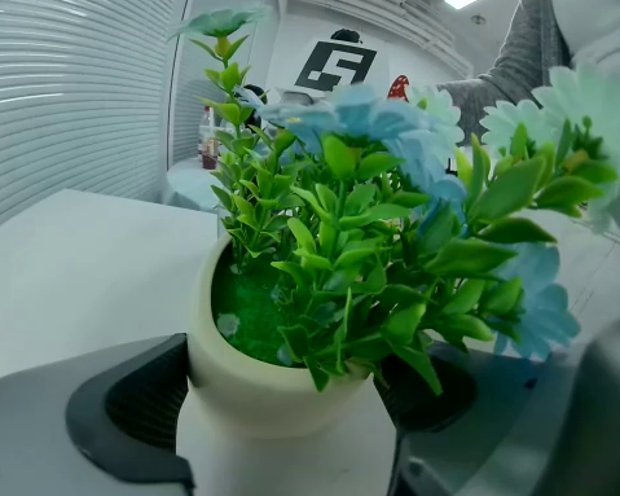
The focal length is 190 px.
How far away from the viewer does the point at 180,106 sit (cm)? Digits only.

59.6

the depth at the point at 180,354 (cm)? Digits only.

7.4

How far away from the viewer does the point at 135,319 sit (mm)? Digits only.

115

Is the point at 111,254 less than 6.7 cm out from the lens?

No

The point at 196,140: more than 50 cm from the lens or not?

Yes

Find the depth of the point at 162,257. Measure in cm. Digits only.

17.8

